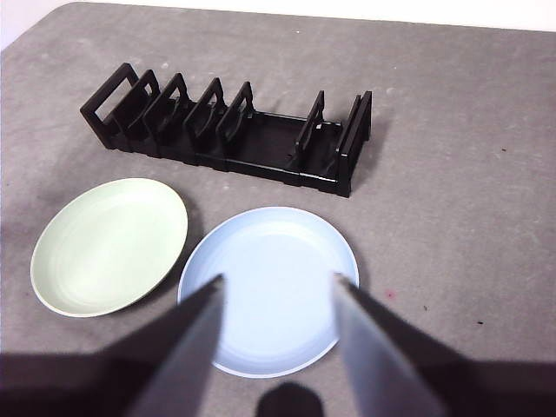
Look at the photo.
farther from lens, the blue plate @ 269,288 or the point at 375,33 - The point at 375,33
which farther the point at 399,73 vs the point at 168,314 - The point at 399,73
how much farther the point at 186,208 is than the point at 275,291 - 91 millimetres
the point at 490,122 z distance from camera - 547 millimetres
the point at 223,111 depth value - 616 millimetres
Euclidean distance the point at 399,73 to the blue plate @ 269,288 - 414 millimetres
